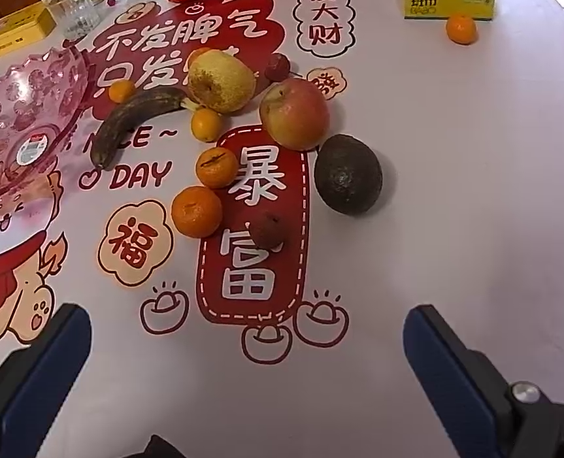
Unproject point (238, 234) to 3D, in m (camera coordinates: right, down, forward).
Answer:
(-0.038, 0.005, 0.355)

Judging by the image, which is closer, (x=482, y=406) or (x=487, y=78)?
(x=482, y=406)

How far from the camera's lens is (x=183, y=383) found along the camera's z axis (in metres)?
0.296

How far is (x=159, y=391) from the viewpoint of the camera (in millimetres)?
294

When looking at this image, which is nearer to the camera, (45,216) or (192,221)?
(192,221)

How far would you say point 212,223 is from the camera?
1.113ft

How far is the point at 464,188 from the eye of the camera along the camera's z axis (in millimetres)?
342

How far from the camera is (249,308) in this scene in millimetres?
320

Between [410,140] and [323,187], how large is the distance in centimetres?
11.9

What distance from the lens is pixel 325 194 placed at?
0.326m

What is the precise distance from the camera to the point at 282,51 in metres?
0.472

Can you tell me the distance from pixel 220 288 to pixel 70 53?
38.3cm

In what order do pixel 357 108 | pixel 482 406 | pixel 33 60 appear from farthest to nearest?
pixel 33 60 → pixel 357 108 → pixel 482 406

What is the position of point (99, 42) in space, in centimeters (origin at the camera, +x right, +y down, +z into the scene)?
(-30.5, -31.1, 56.8)

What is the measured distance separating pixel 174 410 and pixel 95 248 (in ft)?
0.595

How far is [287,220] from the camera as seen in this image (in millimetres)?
355

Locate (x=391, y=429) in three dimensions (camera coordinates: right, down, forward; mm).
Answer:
(81, 147, 259)

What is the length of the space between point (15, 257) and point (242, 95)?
1.023 ft

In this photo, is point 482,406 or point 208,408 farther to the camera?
point 208,408

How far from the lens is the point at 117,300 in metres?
0.338

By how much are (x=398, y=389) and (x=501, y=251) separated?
0.145m

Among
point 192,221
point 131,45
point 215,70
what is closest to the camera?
point 192,221

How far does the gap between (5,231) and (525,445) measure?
50.8cm
